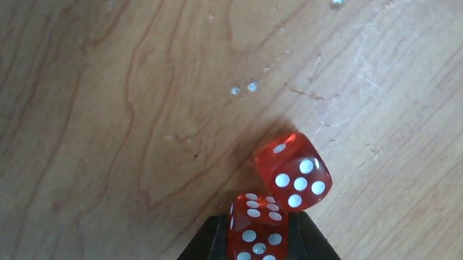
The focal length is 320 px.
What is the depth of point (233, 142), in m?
0.091
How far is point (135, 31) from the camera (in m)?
0.080
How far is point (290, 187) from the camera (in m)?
0.080
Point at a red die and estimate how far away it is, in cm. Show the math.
Location: (257, 223)
Edges: (227, 231), (287, 231)
Size in the image = 287 - 227 = 60 px
Real size ~ 1.6 cm
Distance from the camera = focal length * real size / size in the image = 320 * 1.6 / 60 = 8.5 cm
